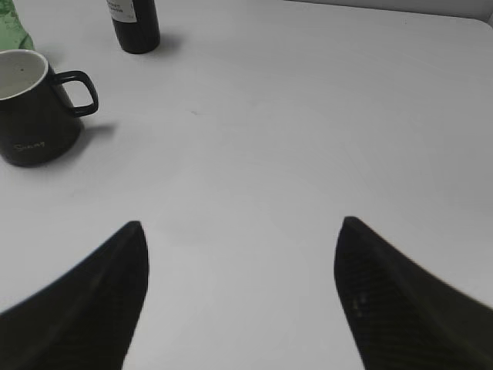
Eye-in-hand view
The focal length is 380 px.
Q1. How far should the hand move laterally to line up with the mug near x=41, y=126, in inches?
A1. 7.5 inches to the left

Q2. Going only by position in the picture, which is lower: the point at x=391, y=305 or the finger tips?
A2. the point at x=391, y=305

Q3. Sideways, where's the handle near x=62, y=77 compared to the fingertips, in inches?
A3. 6.9 inches to the left

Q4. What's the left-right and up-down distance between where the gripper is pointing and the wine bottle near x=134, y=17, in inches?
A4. 5.2 inches to the left, then 2.0 inches up

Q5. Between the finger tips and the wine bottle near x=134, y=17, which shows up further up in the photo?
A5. the wine bottle near x=134, y=17

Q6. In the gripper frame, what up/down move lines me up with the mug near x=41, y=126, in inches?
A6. 1.6 inches down

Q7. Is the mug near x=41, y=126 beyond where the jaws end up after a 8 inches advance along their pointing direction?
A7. yes

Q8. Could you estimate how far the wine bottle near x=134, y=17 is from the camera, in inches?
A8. 19.1 inches

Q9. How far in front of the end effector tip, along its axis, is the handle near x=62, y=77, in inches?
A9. 11.3 inches

